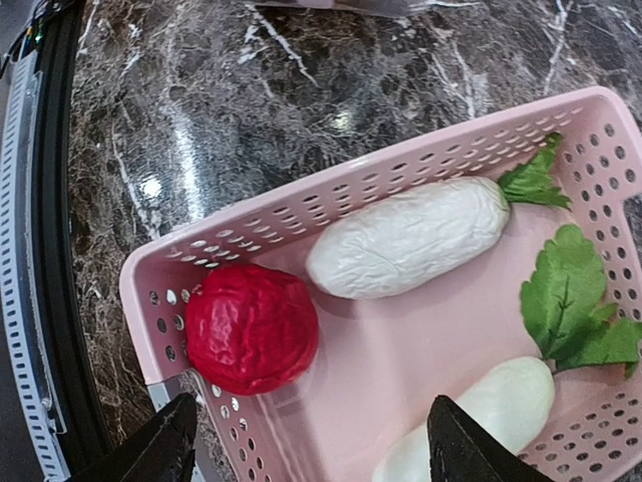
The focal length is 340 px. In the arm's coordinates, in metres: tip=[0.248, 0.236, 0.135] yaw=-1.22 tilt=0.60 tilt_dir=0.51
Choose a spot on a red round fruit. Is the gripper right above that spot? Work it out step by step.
Red round fruit: at (251, 316)
Spot straight below the gripper: (333, 350)
Offset right in the picture: about -0.034 m
Offset up in the picture: about 0.025 m
Picture right, in the arm's axes = (cos(yaw), sin(yaw)) = (cos(-1.22), sin(-1.22)) = (0.344, -0.939)
Picture up, in the arm's axes = (-sin(yaw), cos(yaw)) = (0.939, 0.344)
Move = offset right * picture right + offset up * picture up = -0.034 * (0.344, -0.939) + 0.025 * (0.939, 0.344) = (0.012, 0.041) m
Goal = tip + move = (0.248, 0.236) + (0.012, 0.041) = (0.260, 0.277) m
Distance to move = sqrt(0.012^2 + 0.041^2) = 0.043 m
Lined up (within 0.02 m)? 0.043 >= 0.02, so no
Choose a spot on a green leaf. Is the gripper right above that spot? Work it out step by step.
Green leaf: at (563, 293)
Spot straight below the gripper: (333, 350)
Offset right in the picture: about 0.157 m
Offset up in the picture: about 0.029 m
Picture right, in the arm's axes = (cos(yaw), sin(yaw)) = (cos(-1.22), sin(-1.22)) = (0.344, -0.939)
Picture up, in the arm's axes = (-sin(yaw), cos(yaw)) = (0.939, 0.344)
Move = offset right * picture right + offset up * picture up = 0.157 * (0.344, -0.939) + 0.029 * (0.939, 0.344) = (0.081, -0.137) m
Goal = tip + move = (0.248, 0.236) + (0.081, -0.137) = (0.329, 0.099) m
Distance to move = sqrt(0.081^2 + (-0.137)^2) = 0.159 m
Lined up (within 0.02 m)? 0.159 >= 0.02, so no
